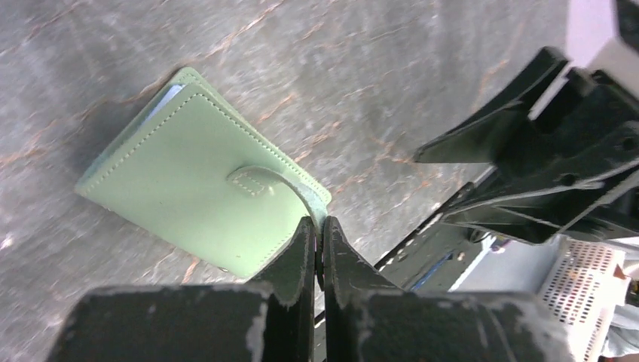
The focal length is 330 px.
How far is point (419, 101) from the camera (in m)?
0.304
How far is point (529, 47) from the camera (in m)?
0.447
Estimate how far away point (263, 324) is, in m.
0.032
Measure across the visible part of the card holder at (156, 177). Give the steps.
Actual span ≈ 7.4 cm
Edge pixels: (160, 238), (256, 132)
Span in pixels = √((256 − 160)² + (238 − 132)²) = 143 px
